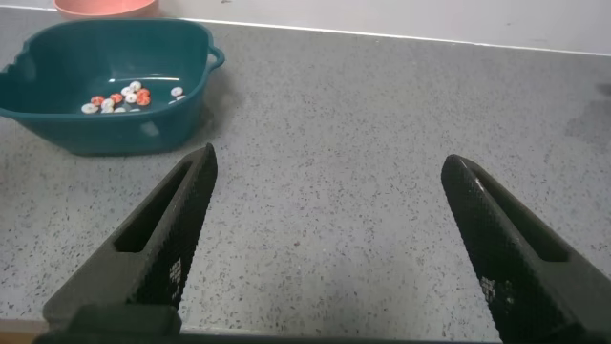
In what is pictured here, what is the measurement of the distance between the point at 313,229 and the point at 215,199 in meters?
0.11

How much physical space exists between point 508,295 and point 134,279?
0.303ft

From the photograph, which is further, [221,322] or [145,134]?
[145,134]

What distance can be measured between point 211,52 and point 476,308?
384 mm

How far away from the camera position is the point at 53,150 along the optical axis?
14.05 inches

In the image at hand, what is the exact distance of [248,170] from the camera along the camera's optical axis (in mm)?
349

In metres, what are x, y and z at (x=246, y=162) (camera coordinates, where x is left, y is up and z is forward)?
(0.065, 0.014, 0.357)

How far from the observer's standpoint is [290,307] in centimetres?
24.8

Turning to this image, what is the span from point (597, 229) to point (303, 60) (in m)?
0.44

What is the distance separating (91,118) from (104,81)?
0.603 feet

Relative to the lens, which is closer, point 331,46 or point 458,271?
point 458,271

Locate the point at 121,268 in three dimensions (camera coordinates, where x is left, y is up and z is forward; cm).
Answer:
(4.1, -2.1, 6.9)

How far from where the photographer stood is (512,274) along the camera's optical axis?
7.9 cm

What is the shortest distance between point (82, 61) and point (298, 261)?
39.0 cm

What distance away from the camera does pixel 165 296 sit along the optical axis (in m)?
0.08

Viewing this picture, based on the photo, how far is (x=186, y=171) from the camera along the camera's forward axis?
0.346 feet

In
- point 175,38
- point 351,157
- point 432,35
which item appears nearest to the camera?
point 351,157

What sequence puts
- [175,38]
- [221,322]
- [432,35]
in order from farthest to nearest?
[432,35], [175,38], [221,322]

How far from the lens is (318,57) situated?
53.1 centimetres

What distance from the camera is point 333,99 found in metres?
0.45

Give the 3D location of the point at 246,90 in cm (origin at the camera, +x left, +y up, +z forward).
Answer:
(8.3, 12.5, 45.5)

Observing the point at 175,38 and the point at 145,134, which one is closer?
the point at 145,134

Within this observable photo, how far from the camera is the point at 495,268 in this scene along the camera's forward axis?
0.09 m
